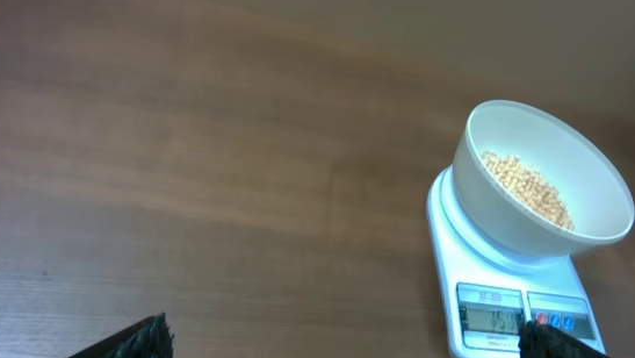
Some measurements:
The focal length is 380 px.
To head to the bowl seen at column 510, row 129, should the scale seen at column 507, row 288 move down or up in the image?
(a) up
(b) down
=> (a)
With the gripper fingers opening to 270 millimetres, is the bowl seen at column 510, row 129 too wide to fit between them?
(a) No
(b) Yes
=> (a)
